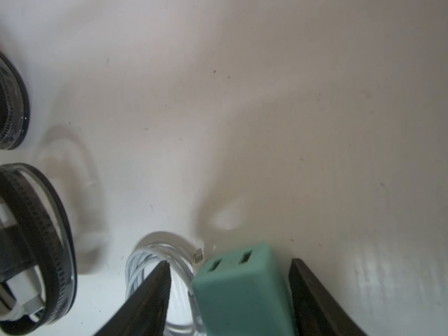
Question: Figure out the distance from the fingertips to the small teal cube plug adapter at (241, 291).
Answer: The small teal cube plug adapter at (241, 291) is 2.1 cm away.

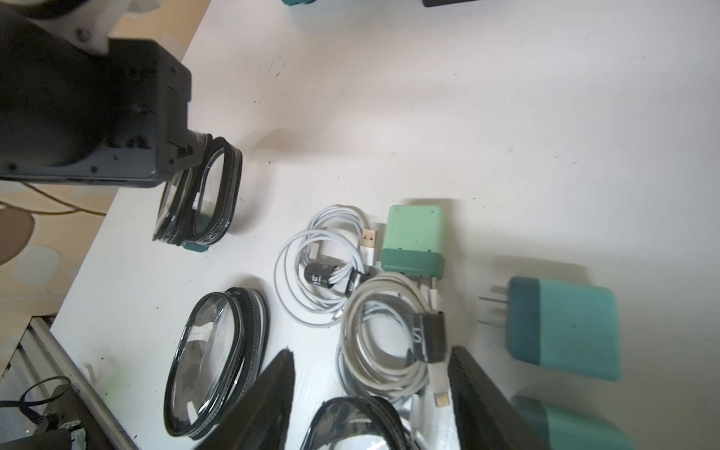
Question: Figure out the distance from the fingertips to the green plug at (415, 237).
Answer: The green plug at (415, 237) is 9.2 cm away.

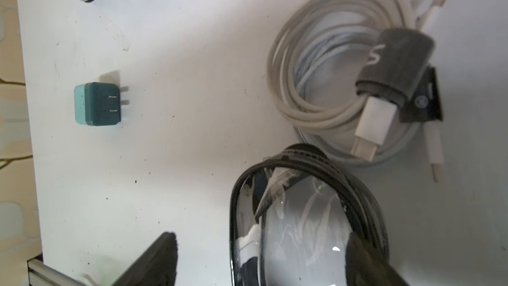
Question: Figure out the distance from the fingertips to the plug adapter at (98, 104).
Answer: The plug adapter at (98, 104) is 21.4 cm away.

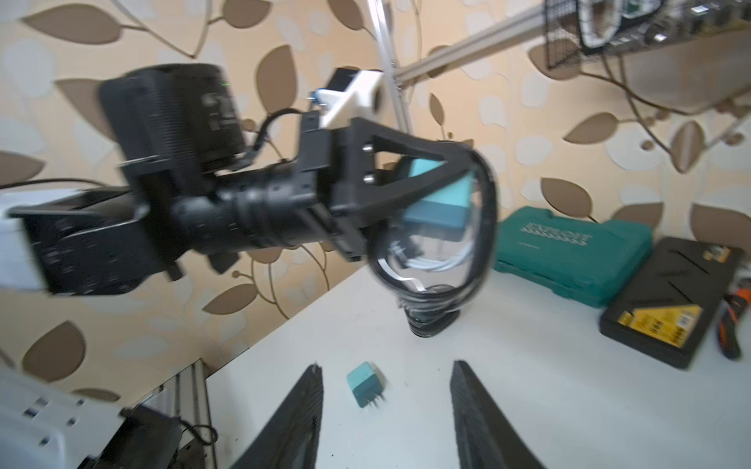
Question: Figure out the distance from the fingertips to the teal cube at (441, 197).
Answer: The teal cube at (441, 197) is 10.6 cm away.

